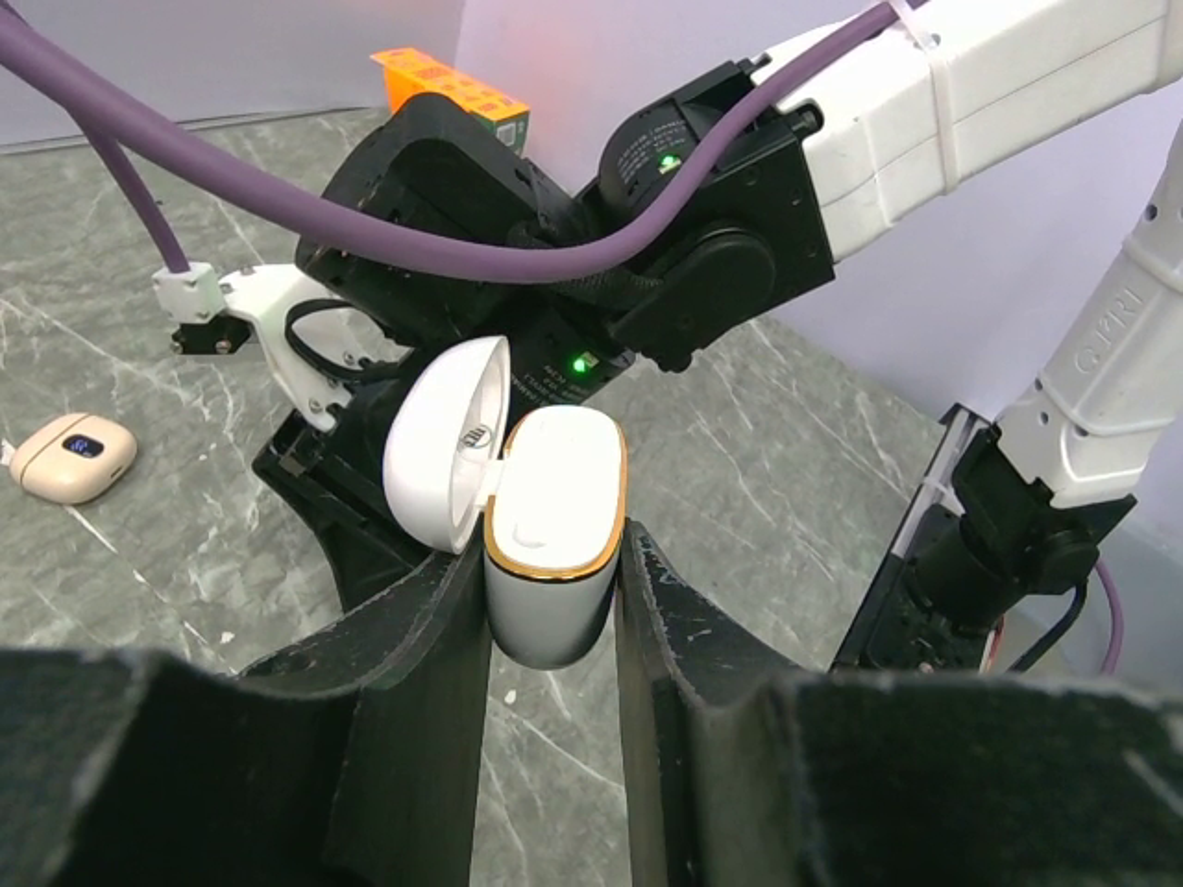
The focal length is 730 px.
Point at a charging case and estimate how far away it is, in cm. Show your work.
Location: (548, 499)
Edges: (424, 371), (609, 597)
Size in the image = sqrt((609 - 424)^2 + (597 - 371)^2) = 292 px
Real size ≈ 4.9 cm
Distance = focal length * real size / size in the image = 730 * 4.9 / 292 = 12.3 cm
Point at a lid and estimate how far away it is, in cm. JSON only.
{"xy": [446, 435], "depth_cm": 11.4}
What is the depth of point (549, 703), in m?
0.38
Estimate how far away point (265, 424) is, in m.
0.45
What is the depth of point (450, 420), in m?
0.12
